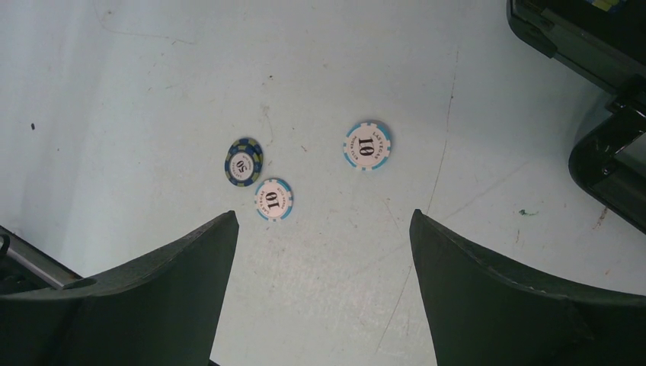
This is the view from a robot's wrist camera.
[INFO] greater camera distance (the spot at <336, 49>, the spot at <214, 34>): The spot at <214, 34>
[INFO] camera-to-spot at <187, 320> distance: 3.8 inches
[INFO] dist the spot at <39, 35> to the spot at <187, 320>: 20.7 inches
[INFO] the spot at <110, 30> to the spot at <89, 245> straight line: 10.4 inches
